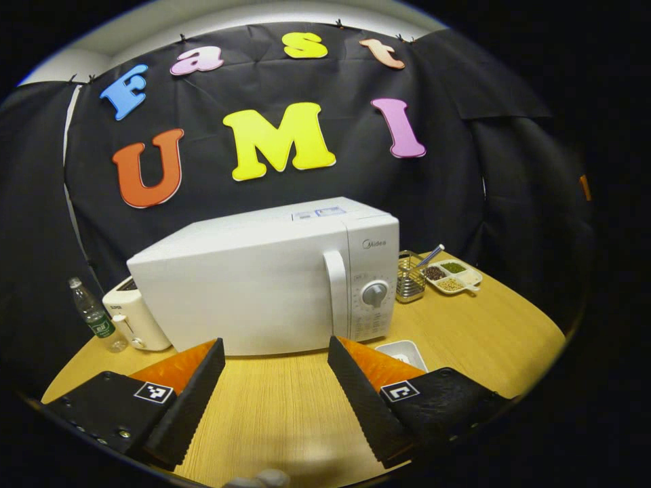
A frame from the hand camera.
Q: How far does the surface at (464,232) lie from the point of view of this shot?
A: I'd estimate 0.861 meters.
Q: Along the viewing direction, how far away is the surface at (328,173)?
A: Approximately 0.723 meters.
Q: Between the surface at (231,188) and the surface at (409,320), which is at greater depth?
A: Looks like the surface at (231,188).
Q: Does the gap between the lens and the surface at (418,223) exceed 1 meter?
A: Nope
